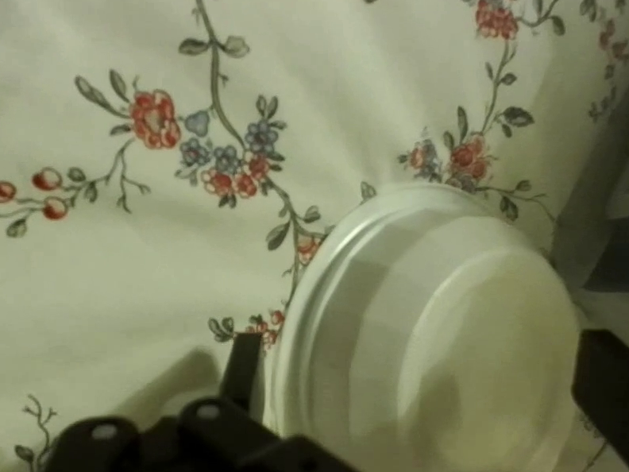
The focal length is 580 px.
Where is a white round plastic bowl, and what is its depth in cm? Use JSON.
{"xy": [422, 367], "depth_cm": 16.2}
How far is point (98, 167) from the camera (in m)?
0.151
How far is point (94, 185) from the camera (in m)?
0.151
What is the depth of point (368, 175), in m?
0.194
